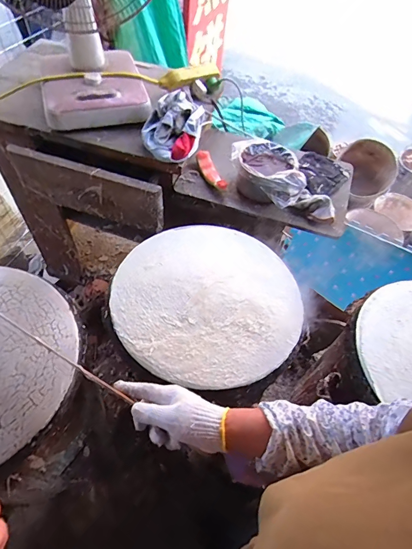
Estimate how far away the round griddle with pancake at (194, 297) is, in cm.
70.0
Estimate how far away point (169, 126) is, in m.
0.79
